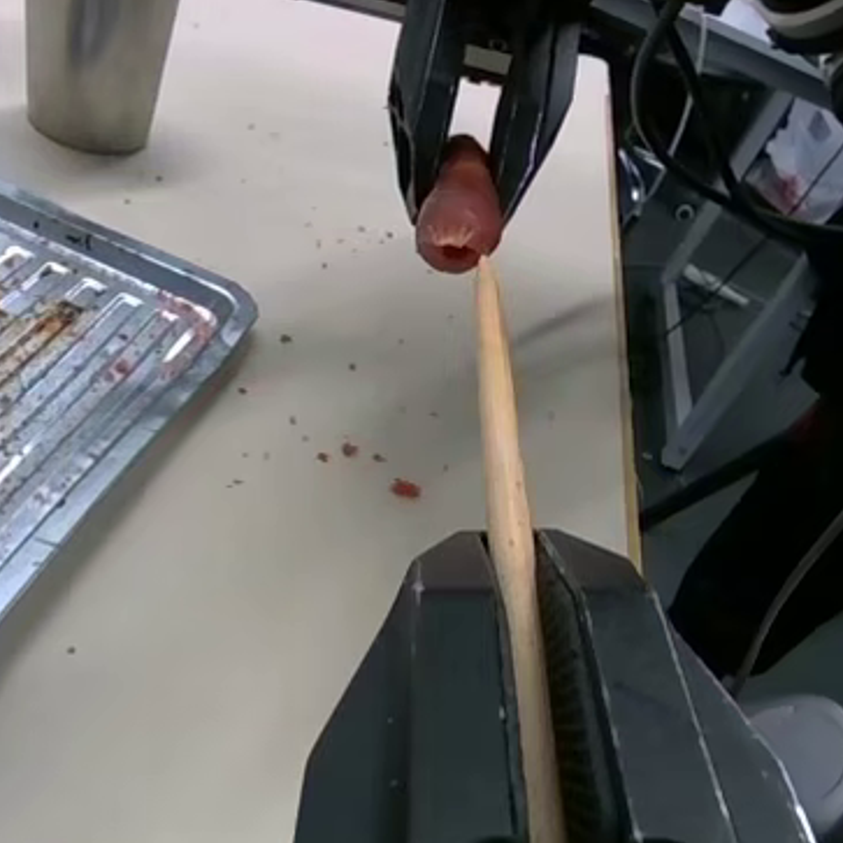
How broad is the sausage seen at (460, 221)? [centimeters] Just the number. 1.7
